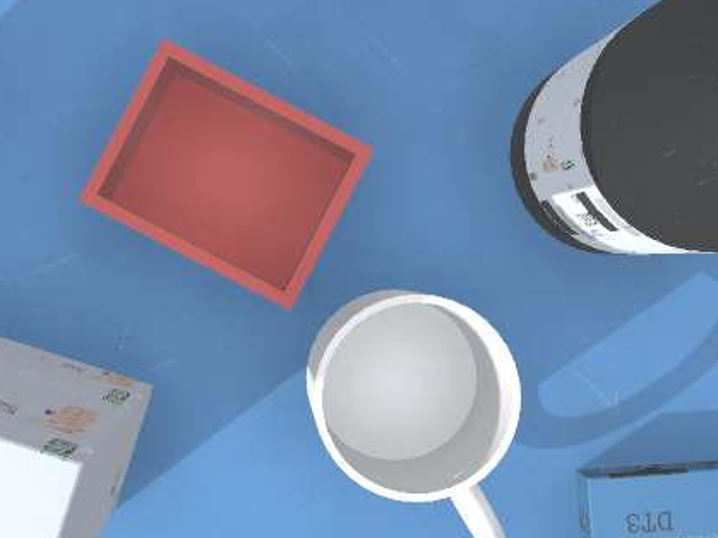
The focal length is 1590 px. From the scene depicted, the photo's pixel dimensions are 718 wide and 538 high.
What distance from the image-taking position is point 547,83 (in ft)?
2.156

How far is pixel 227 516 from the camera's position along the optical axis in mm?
694

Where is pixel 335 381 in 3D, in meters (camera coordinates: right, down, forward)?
(-0.010, 0.049, 0.693)

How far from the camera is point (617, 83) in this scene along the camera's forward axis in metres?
0.491

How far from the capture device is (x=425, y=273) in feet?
2.294

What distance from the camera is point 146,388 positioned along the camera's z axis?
671mm

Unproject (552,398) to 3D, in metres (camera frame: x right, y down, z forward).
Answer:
(0.085, 0.057, 0.703)

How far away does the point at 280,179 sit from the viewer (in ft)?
2.271

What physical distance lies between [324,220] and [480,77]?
0.367 feet

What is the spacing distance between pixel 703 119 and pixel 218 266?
24.7 cm

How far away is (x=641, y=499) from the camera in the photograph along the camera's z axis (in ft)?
2.224

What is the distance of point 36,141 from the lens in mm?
689

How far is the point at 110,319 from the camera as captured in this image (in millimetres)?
691

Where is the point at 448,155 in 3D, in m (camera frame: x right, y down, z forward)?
(0.039, -0.050, 0.700)
